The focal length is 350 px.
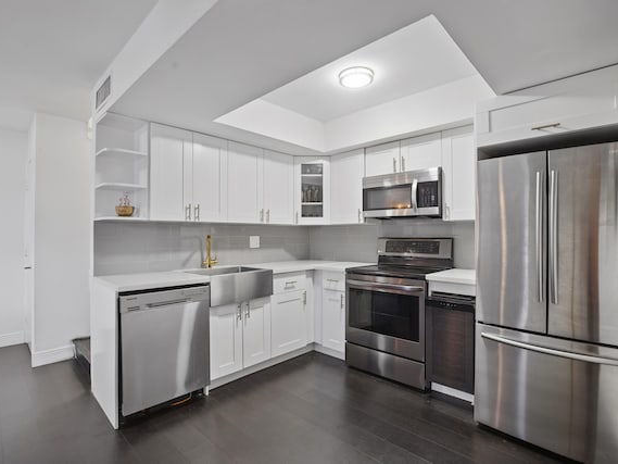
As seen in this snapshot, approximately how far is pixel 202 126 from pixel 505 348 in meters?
2.79

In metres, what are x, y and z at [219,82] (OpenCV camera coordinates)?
(-0.55, -0.93, 2.15)

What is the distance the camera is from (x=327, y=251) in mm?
4342

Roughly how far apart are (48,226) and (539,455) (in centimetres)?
432

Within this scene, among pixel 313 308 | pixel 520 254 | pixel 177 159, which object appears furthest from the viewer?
pixel 313 308

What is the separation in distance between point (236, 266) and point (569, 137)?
291 cm

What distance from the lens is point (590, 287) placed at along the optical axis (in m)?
1.88

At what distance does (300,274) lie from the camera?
3.52m

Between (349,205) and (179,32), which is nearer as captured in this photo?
(179,32)

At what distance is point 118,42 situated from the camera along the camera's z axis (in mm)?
2225

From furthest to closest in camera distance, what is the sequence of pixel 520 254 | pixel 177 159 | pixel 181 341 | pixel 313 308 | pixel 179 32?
pixel 313 308, pixel 177 159, pixel 181 341, pixel 520 254, pixel 179 32

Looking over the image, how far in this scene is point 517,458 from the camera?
1.97 meters

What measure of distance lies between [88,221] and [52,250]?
16.8 inches

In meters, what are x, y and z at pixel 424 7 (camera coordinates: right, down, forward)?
(0.47, -0.91, 1.42)

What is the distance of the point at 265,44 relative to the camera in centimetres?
174

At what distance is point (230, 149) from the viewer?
3.39 meters

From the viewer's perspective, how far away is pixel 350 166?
3.78 meters

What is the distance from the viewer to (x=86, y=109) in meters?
3.33

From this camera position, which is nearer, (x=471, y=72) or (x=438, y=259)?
(x=471, y=72)

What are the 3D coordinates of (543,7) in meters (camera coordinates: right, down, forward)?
(0.95, -0.91, 1.42)

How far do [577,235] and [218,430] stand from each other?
240 cm

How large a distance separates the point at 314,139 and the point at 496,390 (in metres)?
2.75

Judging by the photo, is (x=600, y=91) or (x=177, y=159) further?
(x=177, y=159)
